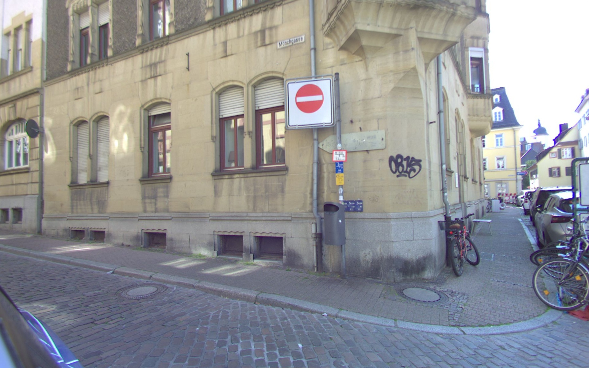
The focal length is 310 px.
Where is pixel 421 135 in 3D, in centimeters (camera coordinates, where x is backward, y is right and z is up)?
(-539, 232, 82)

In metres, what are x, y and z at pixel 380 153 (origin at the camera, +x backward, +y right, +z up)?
(-5.27, 1.55, 0.49)

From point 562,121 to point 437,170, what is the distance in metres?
67.6

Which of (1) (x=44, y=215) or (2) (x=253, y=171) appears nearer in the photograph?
(2) (x=253, y=171)

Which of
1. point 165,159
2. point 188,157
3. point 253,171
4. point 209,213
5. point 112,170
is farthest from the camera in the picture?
point 112,170

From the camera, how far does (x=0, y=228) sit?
11191 millimetres

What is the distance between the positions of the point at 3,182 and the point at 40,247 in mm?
5461

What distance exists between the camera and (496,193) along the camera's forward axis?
128 ft

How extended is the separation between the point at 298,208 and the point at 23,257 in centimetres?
656

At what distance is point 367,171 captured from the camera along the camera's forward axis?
534 cm

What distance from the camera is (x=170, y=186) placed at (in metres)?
7.45

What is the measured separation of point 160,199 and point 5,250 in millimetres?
4175

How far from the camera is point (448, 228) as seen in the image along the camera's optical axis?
633cm

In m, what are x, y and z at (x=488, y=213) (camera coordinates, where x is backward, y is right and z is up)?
(-19.68, 12.79, -1.94)

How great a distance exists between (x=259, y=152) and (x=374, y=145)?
8.26 feet

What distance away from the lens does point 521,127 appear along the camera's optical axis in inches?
1498

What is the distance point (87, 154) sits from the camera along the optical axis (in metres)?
9.26

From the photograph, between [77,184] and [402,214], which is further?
[77,184]

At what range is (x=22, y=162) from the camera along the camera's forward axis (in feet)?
36.9

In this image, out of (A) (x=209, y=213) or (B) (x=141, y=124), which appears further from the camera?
(B) (x=141, y=124)

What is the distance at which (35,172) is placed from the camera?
10.3 meters

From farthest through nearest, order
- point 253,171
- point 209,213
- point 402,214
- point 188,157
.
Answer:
1. point 188,157
2. point 209,213
3. point 253,171
4. point 402,214

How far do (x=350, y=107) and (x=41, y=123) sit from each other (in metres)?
10.7
